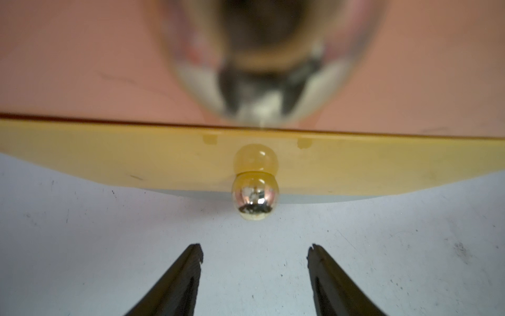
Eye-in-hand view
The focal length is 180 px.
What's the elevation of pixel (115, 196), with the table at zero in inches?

0.0 inches

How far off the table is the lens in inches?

8.8 inches

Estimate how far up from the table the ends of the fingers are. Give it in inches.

4.6 inches

